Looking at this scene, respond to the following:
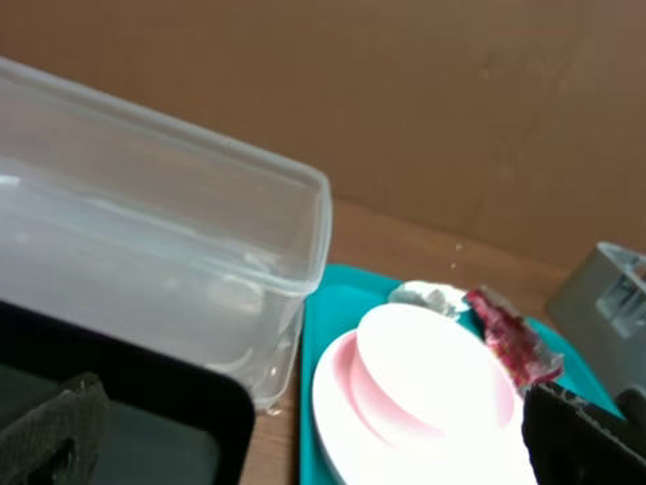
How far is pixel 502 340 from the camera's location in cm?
41.9

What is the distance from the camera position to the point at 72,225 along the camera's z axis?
0.719ft

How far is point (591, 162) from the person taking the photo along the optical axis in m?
0.619

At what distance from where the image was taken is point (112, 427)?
0.787ft

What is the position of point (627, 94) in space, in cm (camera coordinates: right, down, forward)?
(39.9, -19.3, 57.2)

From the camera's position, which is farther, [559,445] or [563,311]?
[563,311]

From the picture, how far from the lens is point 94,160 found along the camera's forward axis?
39.3 centimetres

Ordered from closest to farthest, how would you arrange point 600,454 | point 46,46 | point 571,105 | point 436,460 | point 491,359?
point 600,454
point 436,460
point 491,359
point 46,46
point 571,105

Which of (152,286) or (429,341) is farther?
(429,341)

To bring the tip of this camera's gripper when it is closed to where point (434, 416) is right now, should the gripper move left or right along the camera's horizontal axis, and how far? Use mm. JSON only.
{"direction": "right", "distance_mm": 74}

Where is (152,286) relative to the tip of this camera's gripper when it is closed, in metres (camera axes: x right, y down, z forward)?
(-0.093, -0.010, 0.148)

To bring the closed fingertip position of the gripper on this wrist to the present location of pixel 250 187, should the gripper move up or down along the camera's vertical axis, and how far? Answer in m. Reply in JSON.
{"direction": "up", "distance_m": 0.083}

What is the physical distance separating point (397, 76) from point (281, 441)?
0.452 metres

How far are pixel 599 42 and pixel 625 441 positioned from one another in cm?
62.0

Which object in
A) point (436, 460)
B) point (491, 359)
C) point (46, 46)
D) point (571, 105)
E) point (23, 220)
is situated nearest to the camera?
point (23, 220)

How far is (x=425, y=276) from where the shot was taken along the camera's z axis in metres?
0.526

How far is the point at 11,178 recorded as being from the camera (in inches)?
15.39

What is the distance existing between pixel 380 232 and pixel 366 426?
1.065ft

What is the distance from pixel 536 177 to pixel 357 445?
19.93 inches

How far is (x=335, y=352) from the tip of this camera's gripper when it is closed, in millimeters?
236

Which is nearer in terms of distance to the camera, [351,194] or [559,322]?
[559,322]

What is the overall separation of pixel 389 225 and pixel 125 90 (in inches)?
15.38

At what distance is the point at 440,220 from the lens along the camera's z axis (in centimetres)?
66.0

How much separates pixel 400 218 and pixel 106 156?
404 mm

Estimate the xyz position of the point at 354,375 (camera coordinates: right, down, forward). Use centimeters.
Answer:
(2.2, 9.2, 30.3)

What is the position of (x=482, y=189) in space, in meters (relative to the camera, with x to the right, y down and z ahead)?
(0.231, -0.077, 0.636)

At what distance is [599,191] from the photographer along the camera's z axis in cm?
64.4
